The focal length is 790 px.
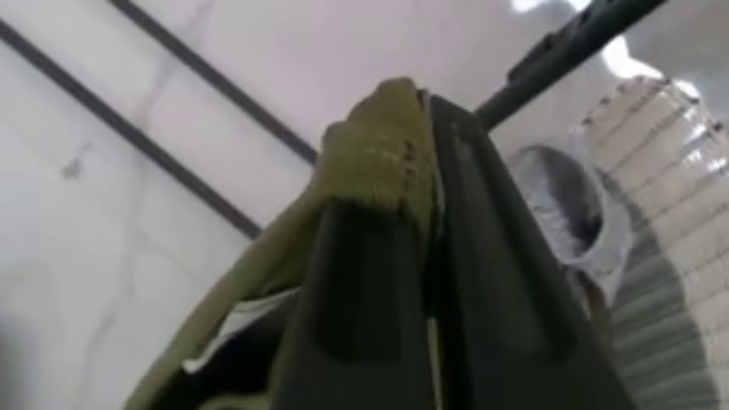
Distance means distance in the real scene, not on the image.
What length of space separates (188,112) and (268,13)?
21.9 cm

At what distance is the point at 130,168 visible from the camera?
0.992m

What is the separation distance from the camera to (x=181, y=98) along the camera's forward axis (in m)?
1.054

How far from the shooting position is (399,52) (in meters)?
1.240

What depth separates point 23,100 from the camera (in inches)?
37.86

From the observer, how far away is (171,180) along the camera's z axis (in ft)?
3.315

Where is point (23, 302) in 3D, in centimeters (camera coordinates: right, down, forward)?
(-38.9, 11.0, 89.2)

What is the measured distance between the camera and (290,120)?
1.116 m

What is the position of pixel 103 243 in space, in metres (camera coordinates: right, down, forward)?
(-0.316, 0.046, 0.949)

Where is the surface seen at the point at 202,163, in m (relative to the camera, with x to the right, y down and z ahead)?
(-0.215, -0.056, 1.039)

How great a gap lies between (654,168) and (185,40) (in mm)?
641

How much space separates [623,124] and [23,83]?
28.42 inches

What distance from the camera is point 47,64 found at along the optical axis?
3.234ft

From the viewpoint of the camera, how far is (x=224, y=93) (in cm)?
108.1

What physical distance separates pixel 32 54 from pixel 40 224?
22.7 cm

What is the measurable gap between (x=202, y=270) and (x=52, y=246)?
18.2 centimetres

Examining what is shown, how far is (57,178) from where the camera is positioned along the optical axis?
0.951 meters

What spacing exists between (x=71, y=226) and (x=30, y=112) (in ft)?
0.512
